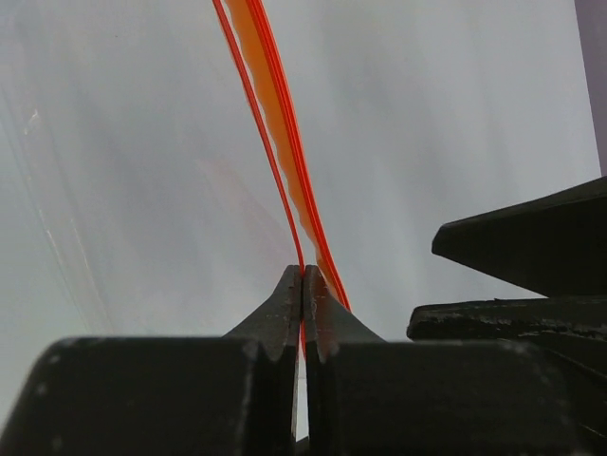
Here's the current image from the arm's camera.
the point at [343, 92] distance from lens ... 14.0 in
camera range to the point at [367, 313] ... 14.7 in
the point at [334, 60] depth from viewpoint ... 13.8 in
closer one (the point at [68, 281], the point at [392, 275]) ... The point at [68, 281]
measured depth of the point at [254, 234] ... 13.0 in
